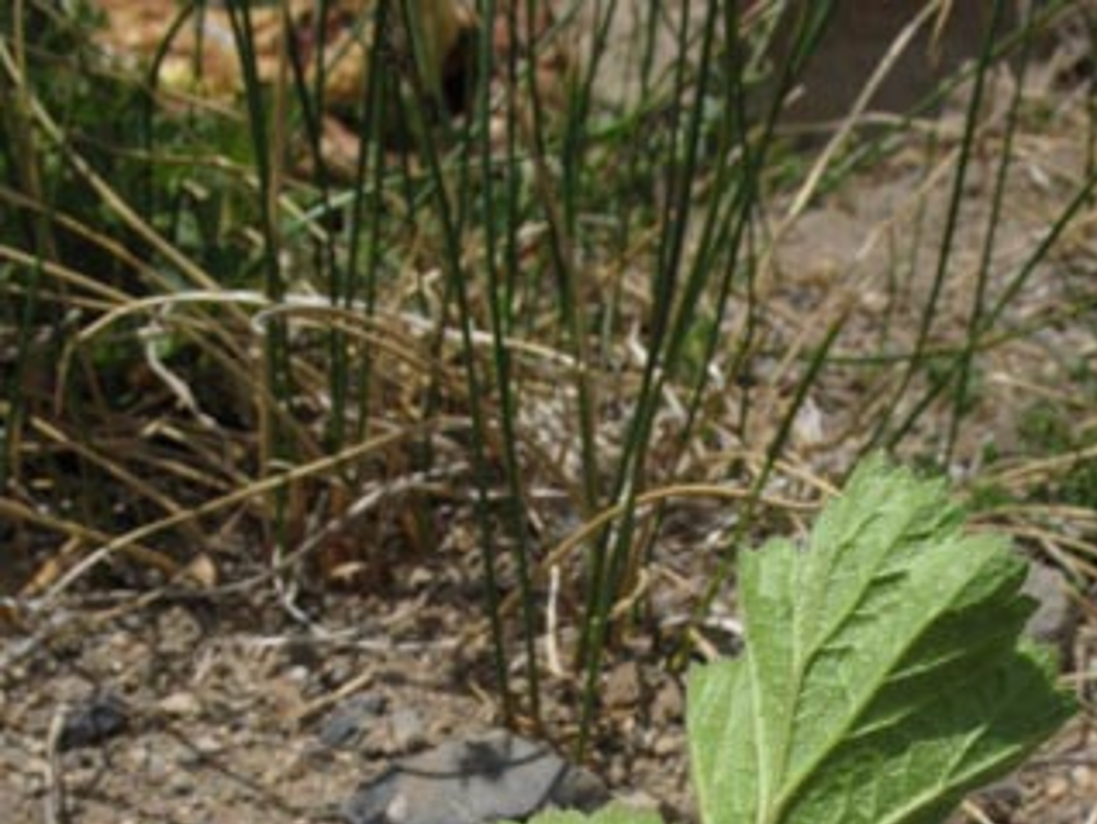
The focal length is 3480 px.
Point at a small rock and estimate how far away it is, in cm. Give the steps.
Position in the image: (463, 794)
Edge pixels: (343, 818), (588, 774)
Apparent size = sqrt((588 - 343)^2 + (818 - 774)^2) = 249 px
Actual size: about 4.4 cm
Distance from the camera = focal length * actual size / apparent size = 3480 * 4.4 / 249 = 61.5 cm
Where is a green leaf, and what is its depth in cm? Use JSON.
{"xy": [860, 705], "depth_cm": 44.9}
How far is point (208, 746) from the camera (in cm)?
62.7
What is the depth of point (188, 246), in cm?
70.1
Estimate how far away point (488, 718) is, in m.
0.64
